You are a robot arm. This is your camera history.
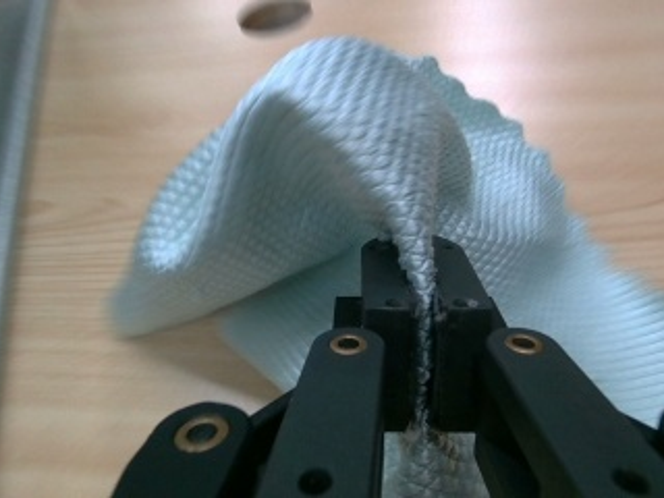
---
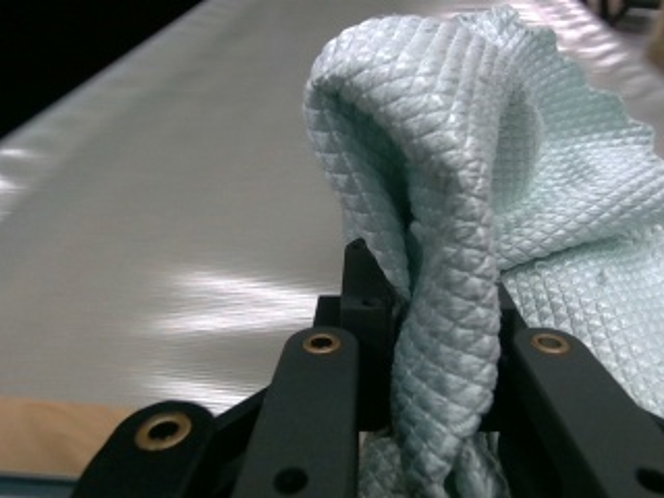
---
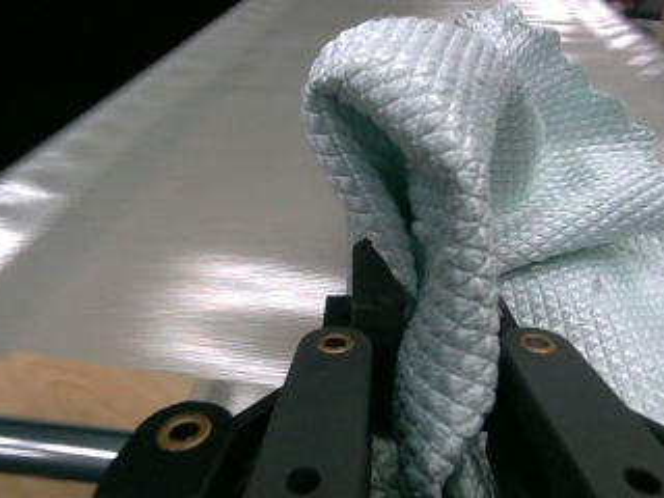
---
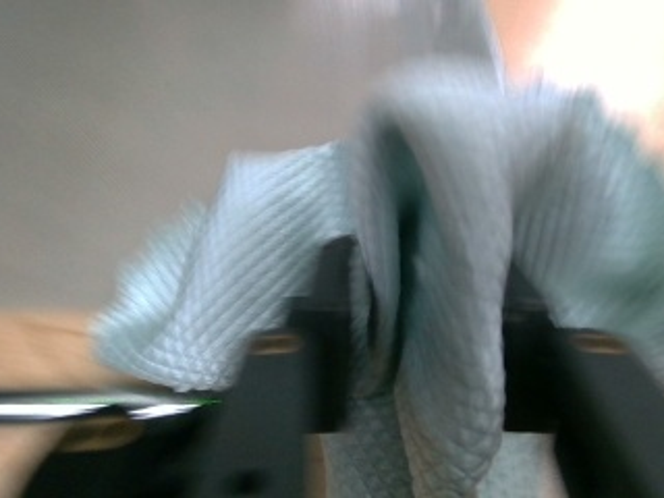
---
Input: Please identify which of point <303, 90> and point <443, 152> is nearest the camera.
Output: point <443, 152>
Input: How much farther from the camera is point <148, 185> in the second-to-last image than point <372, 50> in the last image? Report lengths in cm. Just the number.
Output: 33.2
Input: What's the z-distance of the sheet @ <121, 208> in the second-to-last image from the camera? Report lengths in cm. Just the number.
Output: 48.5
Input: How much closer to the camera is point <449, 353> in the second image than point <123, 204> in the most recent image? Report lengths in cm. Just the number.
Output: 7.0
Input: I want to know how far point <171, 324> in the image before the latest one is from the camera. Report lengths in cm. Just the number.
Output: 36.3
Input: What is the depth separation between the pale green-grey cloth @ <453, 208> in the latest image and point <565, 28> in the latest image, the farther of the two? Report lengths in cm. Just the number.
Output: 12.5
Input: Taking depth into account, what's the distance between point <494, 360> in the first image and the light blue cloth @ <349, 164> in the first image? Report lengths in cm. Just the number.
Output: 4.7
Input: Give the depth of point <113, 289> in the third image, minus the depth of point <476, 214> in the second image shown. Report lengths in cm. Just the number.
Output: 32.7
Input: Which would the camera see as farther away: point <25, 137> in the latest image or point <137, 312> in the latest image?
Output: point <25, 137> in the latest image
